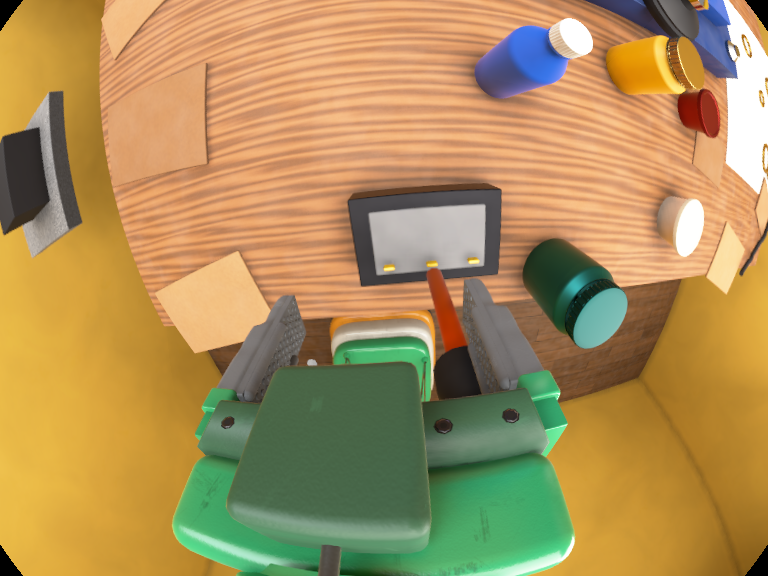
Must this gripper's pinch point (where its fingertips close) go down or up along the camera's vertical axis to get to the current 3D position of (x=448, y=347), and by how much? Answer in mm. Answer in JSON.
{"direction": "down", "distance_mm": 27}

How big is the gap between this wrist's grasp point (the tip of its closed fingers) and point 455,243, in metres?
0.157

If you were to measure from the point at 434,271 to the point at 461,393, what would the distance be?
152 mm

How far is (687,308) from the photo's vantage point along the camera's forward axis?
1086mm

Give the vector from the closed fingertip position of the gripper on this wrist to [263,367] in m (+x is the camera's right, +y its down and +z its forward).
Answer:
(-0.047, 0.021, -0.054)

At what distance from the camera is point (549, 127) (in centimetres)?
25.7

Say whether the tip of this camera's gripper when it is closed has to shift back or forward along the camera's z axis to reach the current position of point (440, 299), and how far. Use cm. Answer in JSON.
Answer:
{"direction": "forward", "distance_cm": 6.4}

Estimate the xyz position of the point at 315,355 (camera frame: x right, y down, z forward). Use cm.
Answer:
(-36.3, 35.7, 141.4)

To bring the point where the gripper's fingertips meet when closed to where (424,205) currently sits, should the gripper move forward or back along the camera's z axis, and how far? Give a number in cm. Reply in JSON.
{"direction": "forward", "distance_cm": 11.1}

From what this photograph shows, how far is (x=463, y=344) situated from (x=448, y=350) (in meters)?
0.010

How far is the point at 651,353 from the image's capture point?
1456 millimetres

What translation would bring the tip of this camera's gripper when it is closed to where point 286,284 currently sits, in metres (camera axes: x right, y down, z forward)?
(-0.132, -0.016, 0.210)

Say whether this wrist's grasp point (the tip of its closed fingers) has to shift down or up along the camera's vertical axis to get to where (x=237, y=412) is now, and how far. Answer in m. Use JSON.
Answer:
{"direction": "down", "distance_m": 0.026}

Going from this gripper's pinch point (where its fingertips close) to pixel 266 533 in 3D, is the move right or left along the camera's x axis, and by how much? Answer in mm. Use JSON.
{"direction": "left", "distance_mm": 17}

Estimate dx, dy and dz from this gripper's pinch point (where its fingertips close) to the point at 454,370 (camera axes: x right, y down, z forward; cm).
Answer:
(4.0, 3.3, -1.6)

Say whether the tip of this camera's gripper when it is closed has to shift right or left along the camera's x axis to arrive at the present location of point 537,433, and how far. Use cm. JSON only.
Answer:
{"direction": "right", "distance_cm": 4.0}

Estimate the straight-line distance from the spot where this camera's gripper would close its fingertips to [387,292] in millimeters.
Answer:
214

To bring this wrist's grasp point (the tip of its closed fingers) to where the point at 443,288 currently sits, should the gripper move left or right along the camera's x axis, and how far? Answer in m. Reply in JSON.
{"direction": "right", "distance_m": 0.054}

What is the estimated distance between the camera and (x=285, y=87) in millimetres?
245
